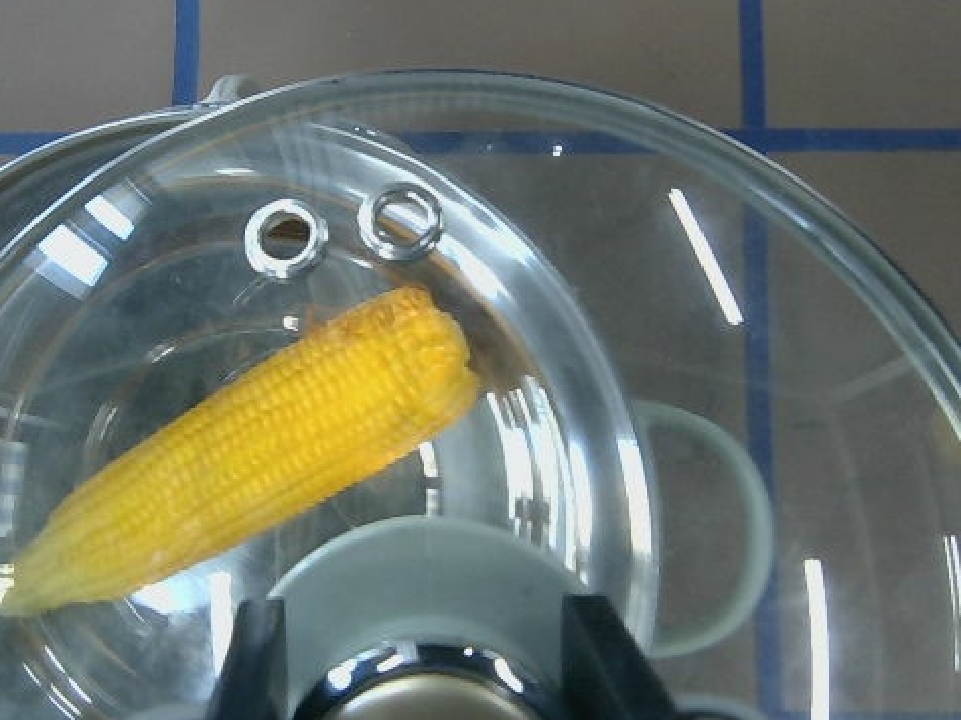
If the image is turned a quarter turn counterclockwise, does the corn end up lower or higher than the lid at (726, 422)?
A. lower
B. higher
A.
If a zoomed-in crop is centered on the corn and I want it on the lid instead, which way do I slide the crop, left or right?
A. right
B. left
A.
